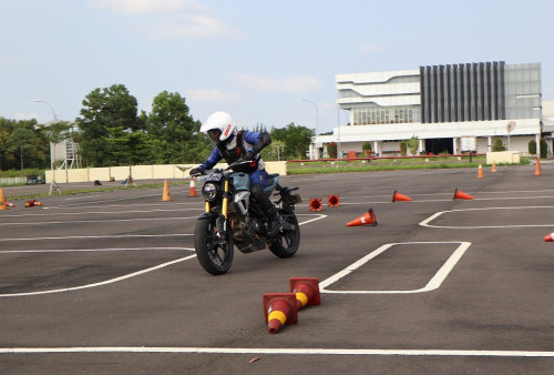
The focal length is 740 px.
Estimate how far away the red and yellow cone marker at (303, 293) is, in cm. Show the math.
Edge pixels: (300, 276), (300, 309)
True span parallel to the image plane: about 29.2 cm
Apparent span = 309 - 276 = 33 px
Depth = focal length * true span / apparent span = 740 * 29.2 / 33 = 654.8 cm
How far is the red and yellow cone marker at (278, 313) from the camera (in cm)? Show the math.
Edge pixels: (275, 292), (275, 333)
True span parallel to the image plane: about 31.8 cm
Apparent span = 333 - 292 = 41 px
Depth = focal length * true span / apparent span = 740 * 31.8 / 41 = 574.0 cm
